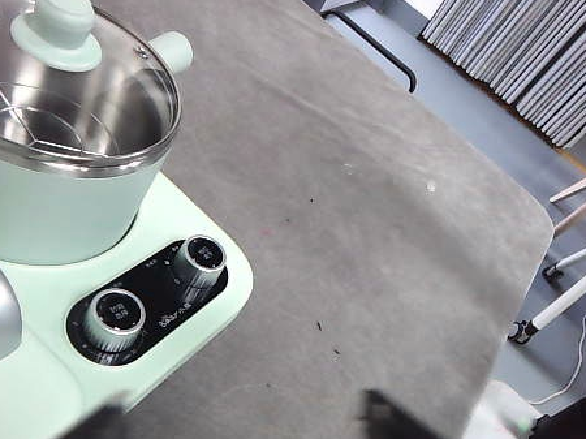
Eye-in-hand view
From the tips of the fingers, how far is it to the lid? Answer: 12.1 inches.
